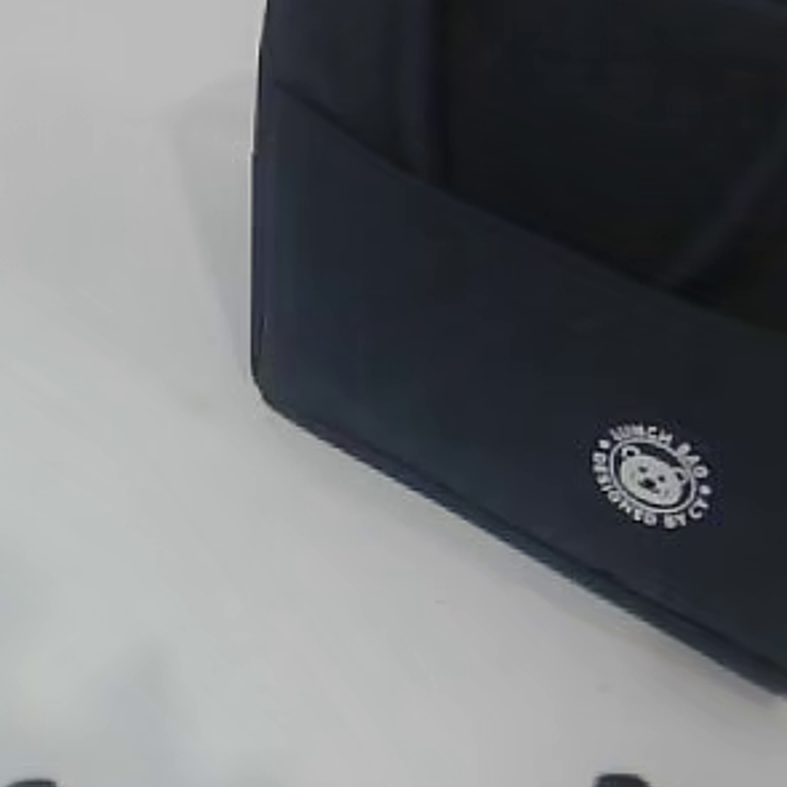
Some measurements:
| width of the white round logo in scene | 34 millimeters. |
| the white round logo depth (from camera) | 360 millimeters. |
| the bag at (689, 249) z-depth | 302 millimeters. |
